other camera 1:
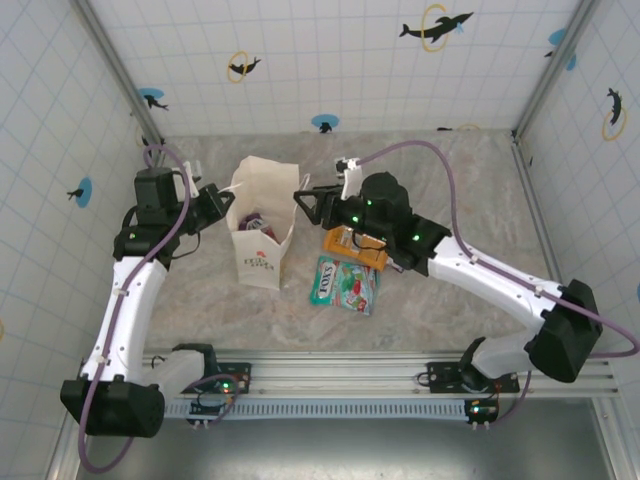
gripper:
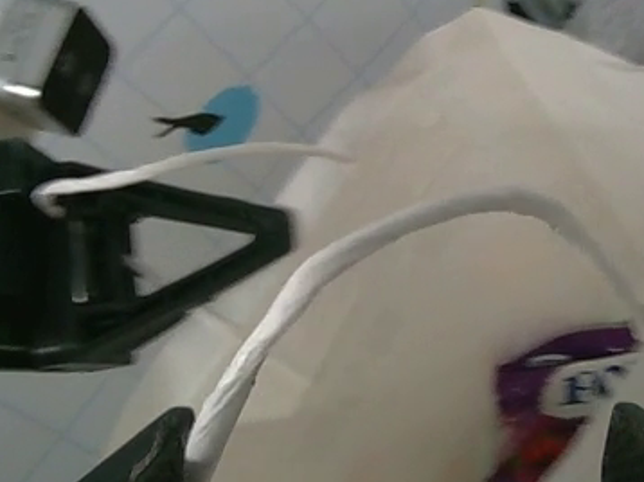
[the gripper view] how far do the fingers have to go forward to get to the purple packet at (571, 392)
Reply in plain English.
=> About 202 mm, forward only.
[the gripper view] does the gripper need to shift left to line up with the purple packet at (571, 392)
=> No.
